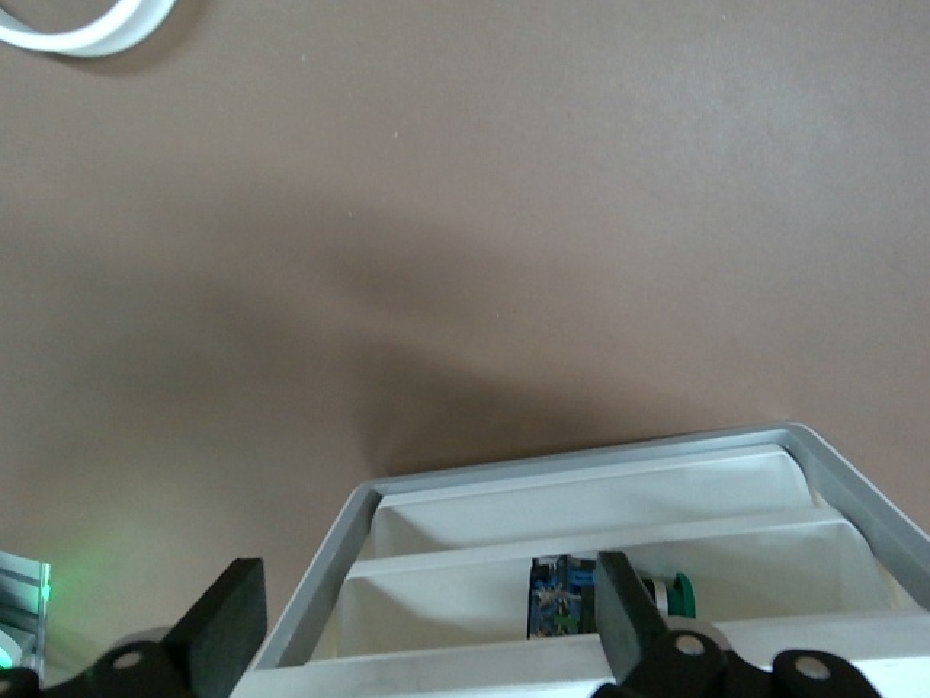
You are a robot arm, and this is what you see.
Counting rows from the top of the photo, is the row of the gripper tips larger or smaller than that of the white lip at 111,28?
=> Larger
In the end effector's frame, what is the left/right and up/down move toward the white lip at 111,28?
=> Left by 176 mm, up by 220 mm
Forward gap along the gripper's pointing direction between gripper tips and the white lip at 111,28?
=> Approximately 145 mm
